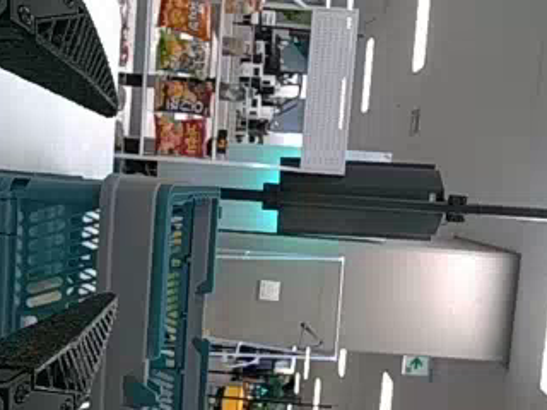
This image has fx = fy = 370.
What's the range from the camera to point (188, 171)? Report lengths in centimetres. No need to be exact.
It's about 238 cm away.
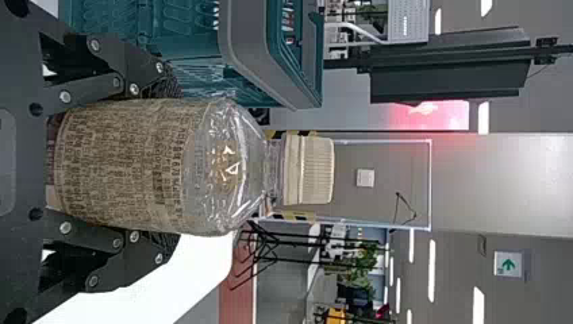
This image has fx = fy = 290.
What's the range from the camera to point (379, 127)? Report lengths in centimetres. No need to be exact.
It's about 224 cm away.
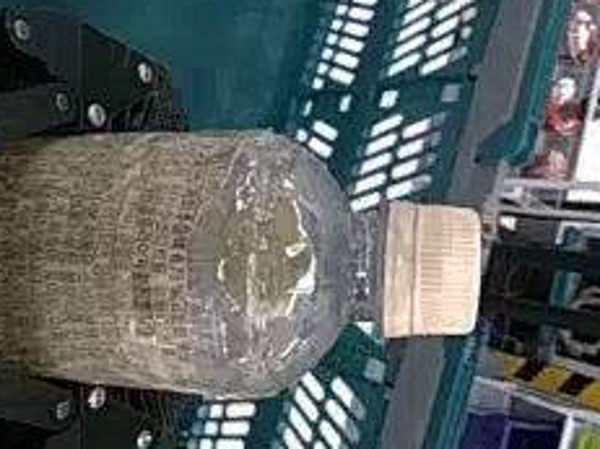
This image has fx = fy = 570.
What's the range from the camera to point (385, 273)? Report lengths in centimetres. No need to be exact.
It's about 14 cm away.
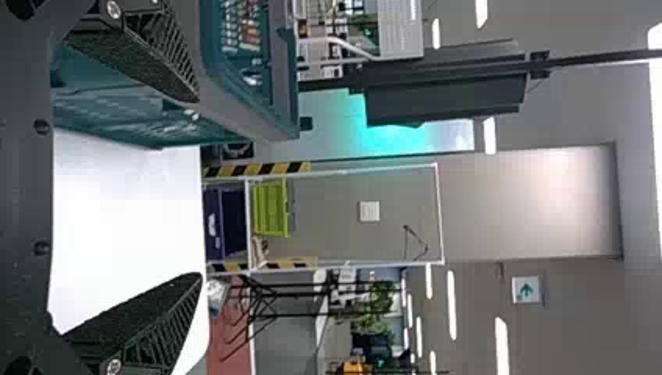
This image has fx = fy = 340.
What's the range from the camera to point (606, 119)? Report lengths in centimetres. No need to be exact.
It's about 221 cm away.
